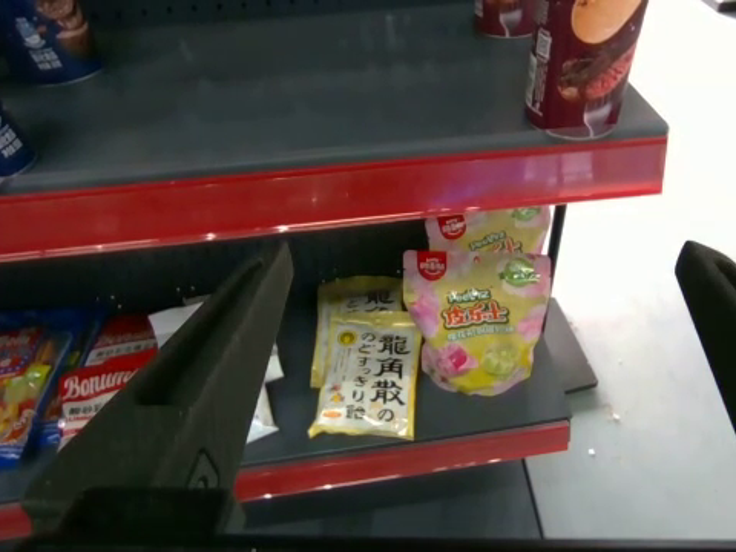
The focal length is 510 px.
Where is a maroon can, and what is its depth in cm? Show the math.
Position in the image: (586, 36)
Edges: (529, 59), (628, 72)
Size in pixels = √((628 - 529)² + (72 - 59)²) = 100 px
Real size ≈ 6.4 cm
Depth = focal length · real size / size in pixels = 510 · 6.4 / 100 = 32.6 cm
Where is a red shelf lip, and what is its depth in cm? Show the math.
Position in the image: (143, 215)
Edges: (307, 169), (313, 228)
Size in pixels = √((313 - 307)² + (228 - 169)²) = 59 px
Real size ≈ 4.0 cm
Depth = focal length · real size / size in pixels = 510 · 4.0 / 59 = 34.6 cm
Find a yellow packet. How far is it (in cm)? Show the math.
Position in the image: (368, 391)
Edges: (329, 371), (416, 379)
Size in pixels = √((416 - 329)² + (379 - 371)²) = 87 px
Real size ≈ 12.1 cm
Depth = focal length · real size / size in pixels = 510 · 12.1 / 87 = 70.9 cm
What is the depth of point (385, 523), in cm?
95.4
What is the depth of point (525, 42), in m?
0.473
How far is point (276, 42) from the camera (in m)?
0.484
